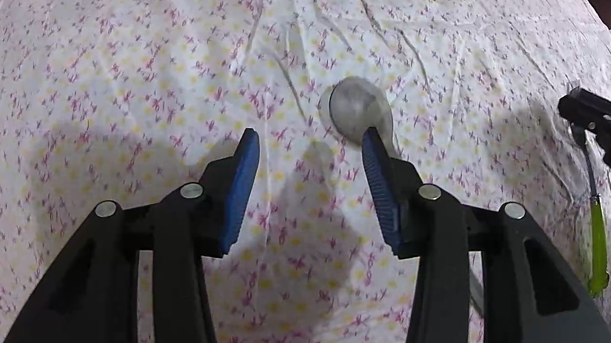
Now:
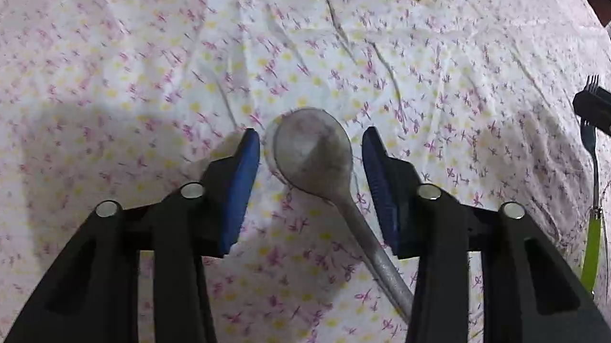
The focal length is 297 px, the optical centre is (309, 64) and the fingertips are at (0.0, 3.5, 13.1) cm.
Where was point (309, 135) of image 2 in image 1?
[356, 100]
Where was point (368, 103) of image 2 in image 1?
[401, 77]
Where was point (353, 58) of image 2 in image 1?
[386, 42]
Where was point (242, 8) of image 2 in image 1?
[294, 0]
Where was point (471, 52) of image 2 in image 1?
[481, 41]
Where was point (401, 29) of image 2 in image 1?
[422, 21]
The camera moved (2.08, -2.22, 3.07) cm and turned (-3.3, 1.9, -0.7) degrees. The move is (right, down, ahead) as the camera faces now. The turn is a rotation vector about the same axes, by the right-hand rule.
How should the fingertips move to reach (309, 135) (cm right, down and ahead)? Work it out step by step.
Same point in image 1: (356, 100)
Lens distortion: small
With the camera's turn undone = (356, 100) rotated by (3.3, -1.9, 0.7) degrees = (345, 83)
Parallax in y = 83 - 135 = -52 px
Pixels from centre = 83 - 64 = 19 px
Depth = (focal length * move down - pixels from centre * move ahead) / parallax = (297 * (-2.22) - 19 * 3.07) / (-52) = (-659.34 - 58.33) / (-52) = -717.67 / (-52) = 13.8 cm
Right of the camera = (x - centre x) * depth / focal length = (309 - 309) * 13.8 / 297 = 0.0 cm
Down from the camera = (y - centre y) * depth / focal length = (135 - 64) * 13.8 / 297 = 3.3 cm
From the fingertips = (right, down, depth) - fingertips = (0.0, 3.3, 13.8) - (0.0, 3.5, 13.1) = (0.0, -0.2, 0.7) cm
If I closed now, would that point be between the fingertips? maybe
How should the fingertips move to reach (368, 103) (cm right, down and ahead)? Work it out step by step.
Same point in image 1: (401, 77)
Lens distortion: small
With the camera's turn undone = (401, 77) rotated by (3.3, -1.9, 0.7) degrees = (390, 61)
Parallax in y = 61 - 103 = -42 px
Pixels from centre = 61 - 64 = -3 px
Depth = (focal length * move down - pixels from centre * move ahead) / parallax = (297 * (-2.22) - (-3) * 3.07) / (-42) = (-659.34 - (-9.21)) / (-42) = -650.13 / (-42) = 15.5 cm
Right of the camera = (x - centre x) * depth / focal length = (368 - 309) * 15.5 / 297 = 3.1 cm
Down from the camera = (y - centre y) * depth / focal length = (103 - 64) * 15.5 / 297 = 2.0 cm
From the fingertips = (right, down, depth) - fingertips = (3.1, 2.0, 15.5) - (0.0, 3.5, 13.1) = (3.1, -1.5, 2.4) cm
If I closed now, would that point be between the fingertips? no
